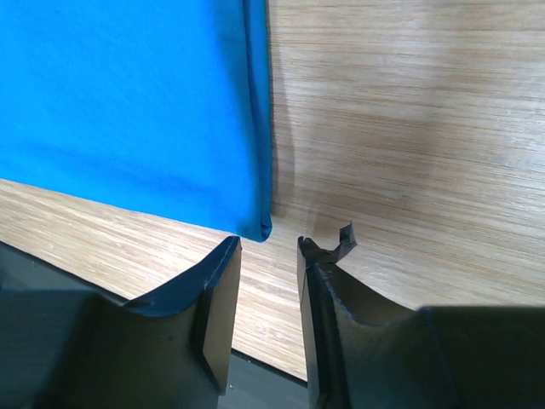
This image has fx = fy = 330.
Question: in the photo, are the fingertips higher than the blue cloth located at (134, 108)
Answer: No.

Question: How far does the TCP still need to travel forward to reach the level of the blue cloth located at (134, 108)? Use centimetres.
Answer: Approximately 5.1cm.

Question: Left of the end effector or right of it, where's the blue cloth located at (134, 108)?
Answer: Left.

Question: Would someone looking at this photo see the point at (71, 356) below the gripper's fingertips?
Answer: Yes.

